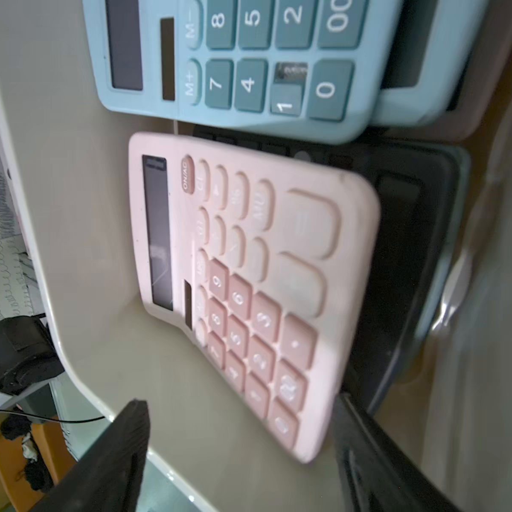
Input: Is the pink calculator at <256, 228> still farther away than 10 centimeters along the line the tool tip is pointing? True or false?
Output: False.
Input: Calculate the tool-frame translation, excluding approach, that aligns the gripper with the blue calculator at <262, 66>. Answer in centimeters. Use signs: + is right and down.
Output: [0.9, -9.8]
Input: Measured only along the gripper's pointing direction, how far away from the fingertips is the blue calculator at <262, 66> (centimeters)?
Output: 7.0
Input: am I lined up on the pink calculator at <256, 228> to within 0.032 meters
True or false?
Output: False.
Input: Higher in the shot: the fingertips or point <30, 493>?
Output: The fingertips.
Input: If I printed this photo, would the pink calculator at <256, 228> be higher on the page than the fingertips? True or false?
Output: True.
